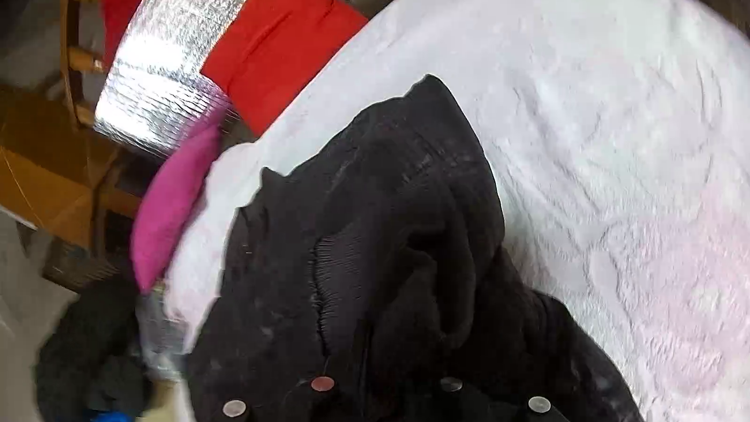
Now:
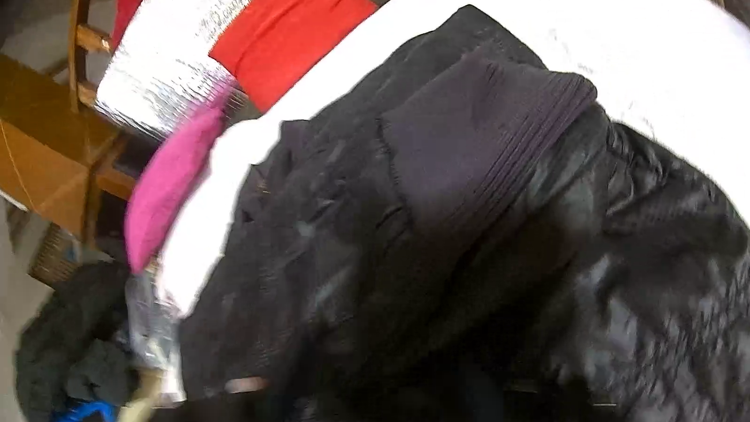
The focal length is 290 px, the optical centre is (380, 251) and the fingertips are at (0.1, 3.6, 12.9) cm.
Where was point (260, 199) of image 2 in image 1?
[244, 258]
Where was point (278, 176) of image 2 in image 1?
[257, 235]
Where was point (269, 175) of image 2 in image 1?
[252, 228]
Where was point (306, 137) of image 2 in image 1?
[280, 200]
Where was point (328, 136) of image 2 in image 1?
[293, 215]
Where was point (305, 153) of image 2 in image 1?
[276, 225]
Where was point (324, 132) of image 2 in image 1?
[291, 206]
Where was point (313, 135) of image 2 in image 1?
[283, 199]
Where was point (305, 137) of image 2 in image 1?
[280, 199]
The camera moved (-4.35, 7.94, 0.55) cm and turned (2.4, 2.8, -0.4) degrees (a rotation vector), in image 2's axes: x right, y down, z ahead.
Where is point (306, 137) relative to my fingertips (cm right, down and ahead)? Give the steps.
Match in image 1: (280, 200)
Lens distortion: too large to triangulate
Depth ≈ 29.0 cm
Right of the camera ≈ -8.0 cm
Down from the camera ≈ -12.3 cm
Offset = (right, down, depth) - fingertips = (-8.0, -12.3, 29.0) - (0.1, 3.6, 12.9) = (-8.1, -15.9, 16.1) cm
Between the fingers? no
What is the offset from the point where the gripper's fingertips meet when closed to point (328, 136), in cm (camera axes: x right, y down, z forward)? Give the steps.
Match in image 1: (293, 215)
Lens distortion: small
Without the rotation = (293, 215) rotated by (-2.4, -2.8, 0.4) degrees = (278, 226)
Shift in y = 226 - 136 = 90 px
Pixels from centre = 226 - 251 = -25 px
Depth = (focal length · move down - pixels from centre · move ahead) / shift = (290 · 7.94 - (-25) · 0.55) / 90 = (2302.6 - (-13.75)) / 90 = 2316.35 / 90 = 25.7 cm
Right of the camera ≈ -5.0 cm
Down from the camera ≈ -10.9 cm
Offset = (right, down, depth) - fingertips = (-5.0, -10.9, 25.7) - (0.1, 3.6, 12.9) = (-5.1, -14.5, 12.8) cm
Between the fingers? no
